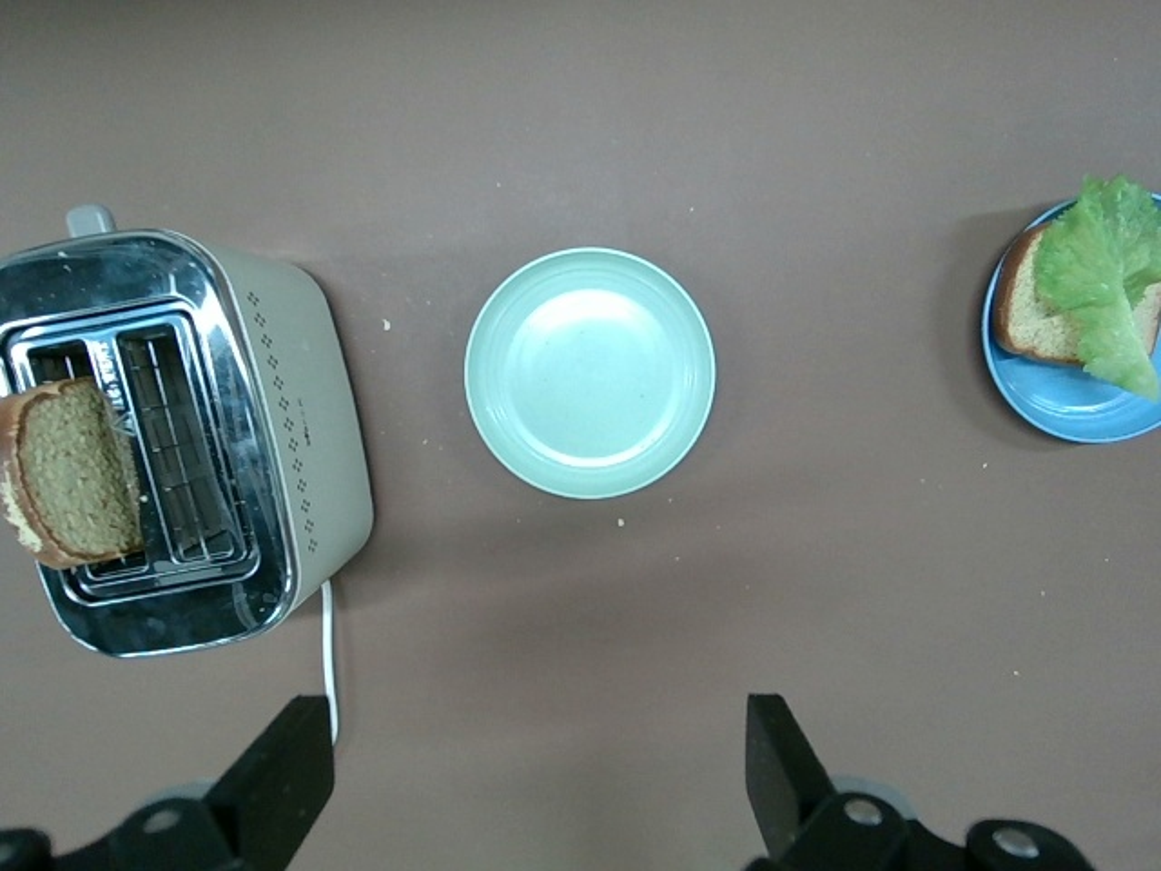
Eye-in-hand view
[request] If the toaster were dragged vertically to the bottom of the photo, would the bottom-left quarter contain it?
A) no B) yes
[reply] B
[request] If the picture stays fixed, which way must the frame move to put the toaster in the centre, left or right?
A) left B) right
[reply] A
